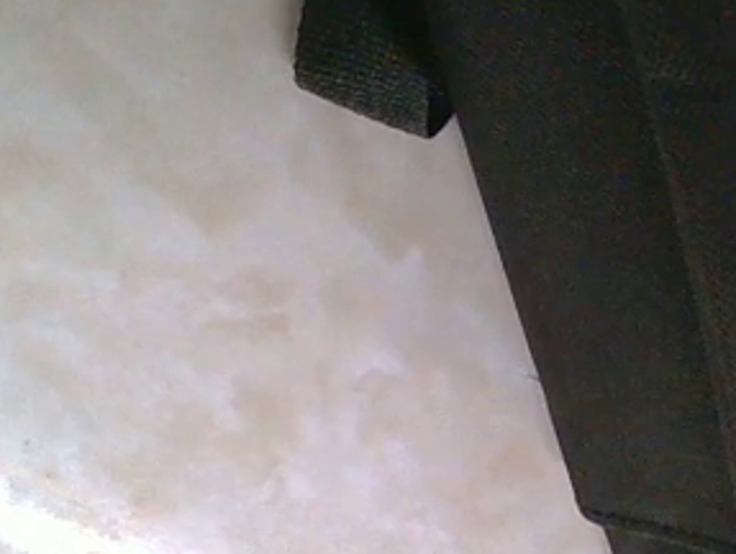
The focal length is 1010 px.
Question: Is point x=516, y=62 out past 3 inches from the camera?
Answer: Yes.

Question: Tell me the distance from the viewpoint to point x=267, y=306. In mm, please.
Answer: 211 millimeters.

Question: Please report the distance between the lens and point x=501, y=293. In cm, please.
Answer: 22.7 centimeters.

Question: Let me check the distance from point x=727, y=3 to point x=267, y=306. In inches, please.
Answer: 4.6 inches.

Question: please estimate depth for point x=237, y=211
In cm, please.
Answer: 20.5 centimeters.

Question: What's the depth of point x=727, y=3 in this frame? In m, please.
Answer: 0.123 meters.

